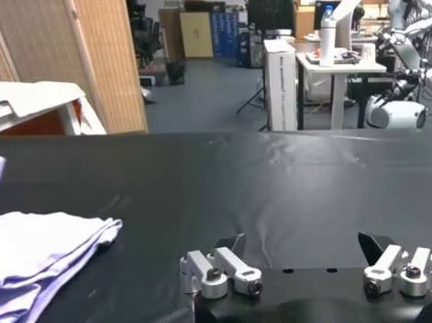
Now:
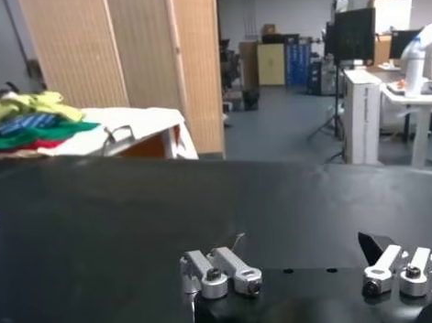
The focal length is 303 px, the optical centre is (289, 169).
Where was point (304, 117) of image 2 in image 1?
[233, 90]
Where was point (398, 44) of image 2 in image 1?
[320, 14]
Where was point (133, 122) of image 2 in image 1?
[14, 97]
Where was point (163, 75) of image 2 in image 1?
[60, 44]
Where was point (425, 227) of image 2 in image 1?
[308, 182]
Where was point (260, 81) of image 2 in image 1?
[186, 53]
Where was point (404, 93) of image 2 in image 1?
[318, 62]
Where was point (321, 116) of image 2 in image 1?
[250, 89]
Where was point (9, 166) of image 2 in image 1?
out of view
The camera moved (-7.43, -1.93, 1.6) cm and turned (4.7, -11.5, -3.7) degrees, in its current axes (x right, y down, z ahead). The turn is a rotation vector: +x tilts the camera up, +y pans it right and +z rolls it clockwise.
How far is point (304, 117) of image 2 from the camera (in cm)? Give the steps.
Same point in image 1: (233, 90)
Lens distortion: small
With the camera's turn undone = (233, 90) rotated by (-4.7, 11.5, 3.7) degrees = (299, 116)
Shift in x = 299 - 304 = -5 px, too small to triangulate
Depth: about 451.4 cm
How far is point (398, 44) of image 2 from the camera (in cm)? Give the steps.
Same point in image 1: (320, 14)
Lens distortion: small
With the camera's turn undone = (320, 14) rotated by (-4.7, 11.5, 3.7) degrees = (391, 42)
Shift in x = 391 - 398 = -7 px, too small to triangulate
Depth: about 300.5 cm
